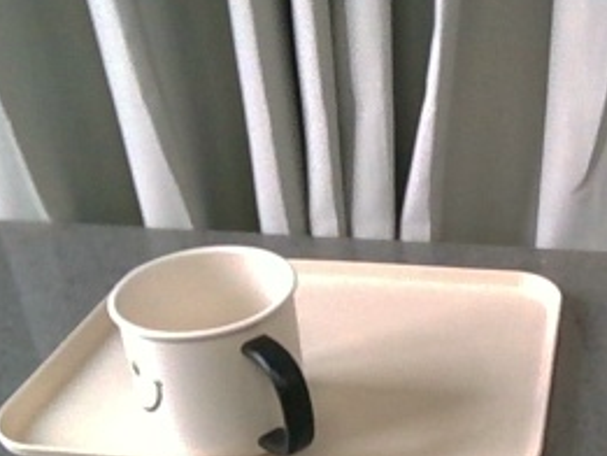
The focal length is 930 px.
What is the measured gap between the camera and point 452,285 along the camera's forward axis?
65.0 cm

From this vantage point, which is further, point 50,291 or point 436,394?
point 50,291

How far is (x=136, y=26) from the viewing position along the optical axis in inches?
28.34

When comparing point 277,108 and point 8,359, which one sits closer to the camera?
point 8,359

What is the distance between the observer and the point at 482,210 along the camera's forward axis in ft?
2.343

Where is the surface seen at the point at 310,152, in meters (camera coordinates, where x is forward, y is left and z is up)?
(0.724, -0.007, 0.056)

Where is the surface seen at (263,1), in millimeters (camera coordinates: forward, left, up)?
(679, 24, 154)

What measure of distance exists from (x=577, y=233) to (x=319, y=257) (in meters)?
0.196

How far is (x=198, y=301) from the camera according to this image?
54.4 centimetres

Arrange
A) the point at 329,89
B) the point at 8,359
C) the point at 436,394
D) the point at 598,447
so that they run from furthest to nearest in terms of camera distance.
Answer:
the point at 329,89 > the point at 8,359 > the point at 436,394 > the point at 598,447

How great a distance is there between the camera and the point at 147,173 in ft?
2.573

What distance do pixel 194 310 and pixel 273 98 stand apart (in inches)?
8.69

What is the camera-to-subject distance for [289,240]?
753 mm

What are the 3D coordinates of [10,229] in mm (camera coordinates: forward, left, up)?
(839, 241, -4)

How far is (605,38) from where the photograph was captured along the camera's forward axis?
583 mm

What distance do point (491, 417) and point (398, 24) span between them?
295 millimetres

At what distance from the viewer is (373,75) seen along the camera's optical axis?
67.0 cm

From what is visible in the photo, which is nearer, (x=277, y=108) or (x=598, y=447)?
(x=598, y=447)

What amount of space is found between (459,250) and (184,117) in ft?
0.783

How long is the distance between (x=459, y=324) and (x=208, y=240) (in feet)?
0.821

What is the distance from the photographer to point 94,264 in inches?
29.84

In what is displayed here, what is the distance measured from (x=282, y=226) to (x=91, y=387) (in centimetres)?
23.1

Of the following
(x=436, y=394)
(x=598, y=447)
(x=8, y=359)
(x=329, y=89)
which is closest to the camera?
(x=598, y=447)
